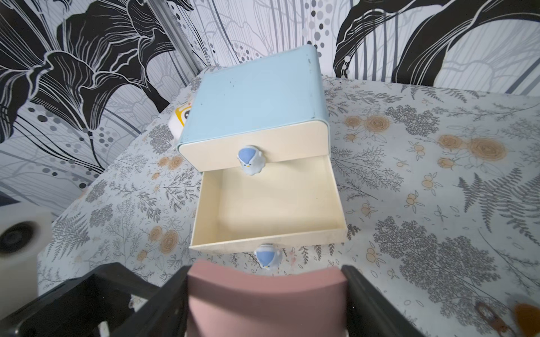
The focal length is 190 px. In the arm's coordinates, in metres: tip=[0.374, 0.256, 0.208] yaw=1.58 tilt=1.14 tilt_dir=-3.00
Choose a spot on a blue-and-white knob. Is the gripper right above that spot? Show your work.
Blue-and-white knob: pixel (250, 160)
Where the gripper would land: (268, 276)
Error right in the picture ≈ -0.032 m
Error up in the picture ≈ 0.110 m
Picture right, in the arm's axes = (cos(yaw), sin(yaw)) = (cos(1.58), sin(1.58)) = (-0.009, 1.000)
Picture up, in the arm's axes = (-sin(yaw), cos(yaw)) = (-1.000, -0.009)
Move = error right · picture right + error up · picture up = -0.032 · (-0.009, 1.000) + 0.110 · (-1.000, -0.009) = (-0.110, -0.033) m
New position = tip + move = (0.374, 0.256) + (-0.110, -0.033) = (0.264, 0.223) m
Distance to move = √((-0.110)² + (-0.033)²) = 0.115 m
Lined up (within 0.02 m)? 0.115 ≥ 0.02, so no
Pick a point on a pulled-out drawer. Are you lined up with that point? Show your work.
Pulled-out drawer: pixel (269, 204)
Where the gripper would land: (268, 276)
Error right in the picture ≈ -0.033 m
Error up in the picture ≈ 0.101 m
Picture right, in the arm's axes = (cos(yaw), sin(yaw)) = (cos(1.58), sin(1.58)) = (-0.009, 1.000)
Picture up, in the arm's axes = (-sin(yaw), cos(yaw)) = (-1.000, -0.009)
Move = error right · picture right + error up · picture up = -0.033 · (-0.009, 1.000) + 0.101 · (-1.000, -0.009) = (-0.101, -0.034) m
New position = tip + move = (0.374, 0.256) + (-0.101, -0.034) = (0.273, 0.222) m
Distance to move = √((-0.101)² + (-0.034)²) = 0.107 m
Lined up (within 0.02 m)? 0.107 ≥ 0.02, so no
